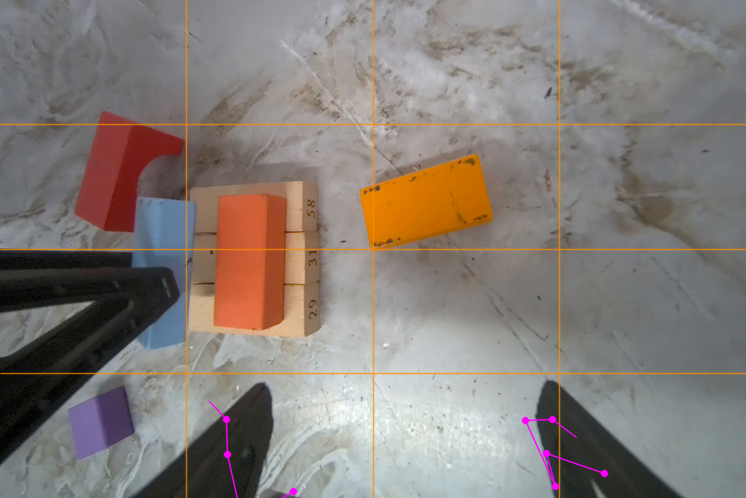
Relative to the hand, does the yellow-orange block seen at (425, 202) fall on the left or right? right
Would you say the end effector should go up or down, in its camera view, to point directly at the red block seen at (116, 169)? up
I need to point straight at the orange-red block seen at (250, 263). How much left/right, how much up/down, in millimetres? left by 72 mm, then up by 8 mm
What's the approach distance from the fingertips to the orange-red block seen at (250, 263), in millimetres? 60 mm
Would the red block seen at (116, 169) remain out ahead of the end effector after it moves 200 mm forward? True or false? false
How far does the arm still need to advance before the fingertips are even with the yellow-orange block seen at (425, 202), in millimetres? 65 mm
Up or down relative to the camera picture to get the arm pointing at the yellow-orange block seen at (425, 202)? up
